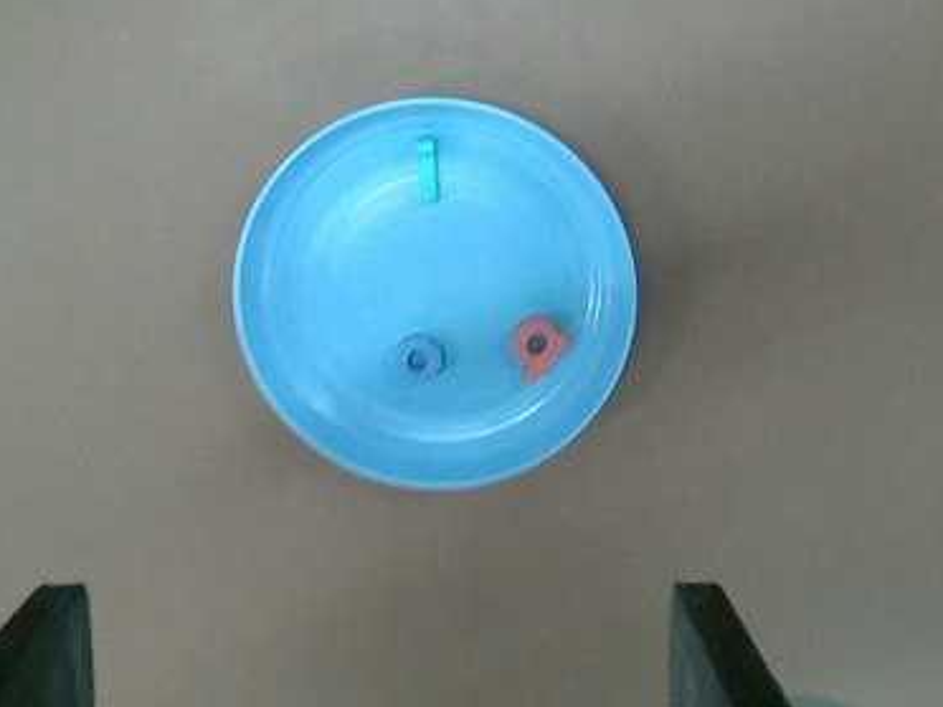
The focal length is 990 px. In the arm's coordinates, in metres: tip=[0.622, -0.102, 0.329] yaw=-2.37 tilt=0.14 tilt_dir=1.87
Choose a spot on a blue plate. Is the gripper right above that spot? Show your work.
Blue plate: at (338, 300)
Where the gripper would land: (467, 217)
Gap right in the image: about -0.067 m
Gap up in the image: about -0.041 m
Image right, in the arm's axes = (cos(yaw), sin(yaw)) = (cos(-2.37), sin(-2.37)) = (-0.717, -0.697)
Image up, in the arm's axes = (-sin(yaw), cos(yaw)) = (0.697, -0.717)
Move = gap right * image right + gap up * image up = -0.067 * (-0.717, -0.697) + (-0.041) * (0.697, -0.717) = (0.019, 0.076) m
Goal = tip + move = (0.622, -0.102) + (0.019, 0.076) = (0.641, -0.026) m
Distance to move = sqrt(0.019^2 + 0.076^2) = 0.078 m
Lined up (within 0.02 m)? 0.078 >= 0.02, so no
